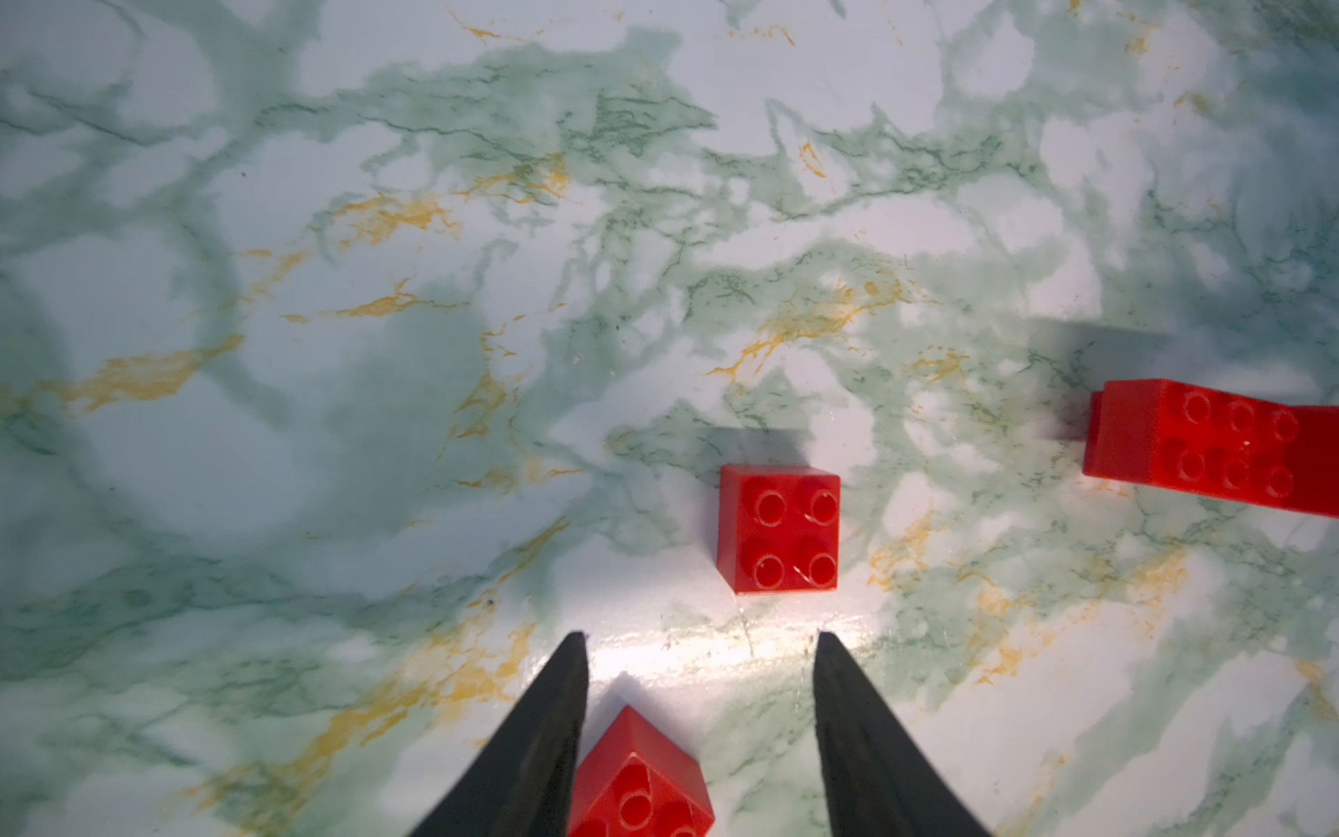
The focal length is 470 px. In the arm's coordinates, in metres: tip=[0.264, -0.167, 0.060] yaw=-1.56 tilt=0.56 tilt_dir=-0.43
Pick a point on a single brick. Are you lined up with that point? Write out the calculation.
Single brick: at (637, 782)
Going straight down, the gripper lands at: (649, 576)
Error right in the image ≈ -0.006 m
Error up in the image ≈ -0.045 m
Image right, in the arm's axes = (cos(yaw), sin(yaw)) = (cos(-1.56), sin(-1.56)) = (0.011, -1.000)
Image up, in the arm's axes = (-sin(yaw), cos(yaw)) = (1.000, 0.011)
Move = error right × image right + error up × image up = -0.006 × (0.011, -1.000) + (-0.045) × (1.000, 0.011) = (-0.045, 0.006) m
New position = tip + move = (0.264, -0.167) + (-0.045, 0.006) = (0.219, -0.161) m
Distance to move = √((-0.045)² + 0.006²) = 0.045 m
Lined up (within 0.02 m)? 0.045 ≥ 0.02, so no
